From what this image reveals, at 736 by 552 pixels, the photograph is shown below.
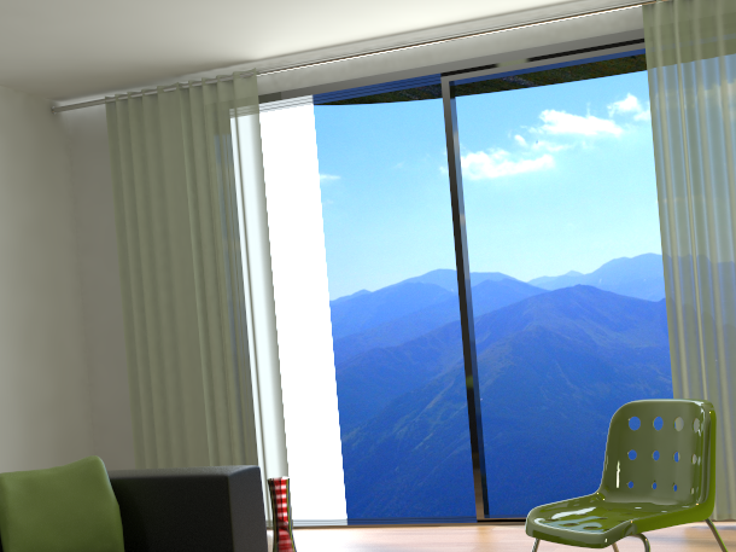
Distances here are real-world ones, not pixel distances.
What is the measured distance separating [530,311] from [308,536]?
6.49 m

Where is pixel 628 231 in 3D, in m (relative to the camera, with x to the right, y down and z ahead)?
(2.80, -0.48, 11.51)

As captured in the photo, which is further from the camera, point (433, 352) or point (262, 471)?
point (433, 352)

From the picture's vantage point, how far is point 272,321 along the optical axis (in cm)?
600

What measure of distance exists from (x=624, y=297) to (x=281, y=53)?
6580mm

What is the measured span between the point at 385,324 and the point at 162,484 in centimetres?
830

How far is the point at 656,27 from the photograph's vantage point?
17.3 ft

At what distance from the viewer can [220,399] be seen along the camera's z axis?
6.11 m

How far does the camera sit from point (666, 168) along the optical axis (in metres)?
5.25

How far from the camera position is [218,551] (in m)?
3.59

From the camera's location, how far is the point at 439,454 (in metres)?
11.9

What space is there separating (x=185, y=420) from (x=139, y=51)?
2059mm

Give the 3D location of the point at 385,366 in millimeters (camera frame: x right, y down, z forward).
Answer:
(196, 1011, 11901)

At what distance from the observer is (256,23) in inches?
212

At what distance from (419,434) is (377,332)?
4.03 ft

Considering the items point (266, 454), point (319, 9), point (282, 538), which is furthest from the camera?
point (266, 454)

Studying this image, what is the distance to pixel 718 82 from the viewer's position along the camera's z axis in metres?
5.18

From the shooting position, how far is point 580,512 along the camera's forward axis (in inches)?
135

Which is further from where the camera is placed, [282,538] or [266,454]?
[266,454]

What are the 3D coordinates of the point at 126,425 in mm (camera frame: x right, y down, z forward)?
(-1467, 909, 6493)

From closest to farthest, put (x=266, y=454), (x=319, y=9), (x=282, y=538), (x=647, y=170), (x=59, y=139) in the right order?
(x=282, y=538) → (x=319, y=9) → (x=266, y=454) → (x=59, y=139) → (x=647, y=170)

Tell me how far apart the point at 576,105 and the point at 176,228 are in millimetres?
6646
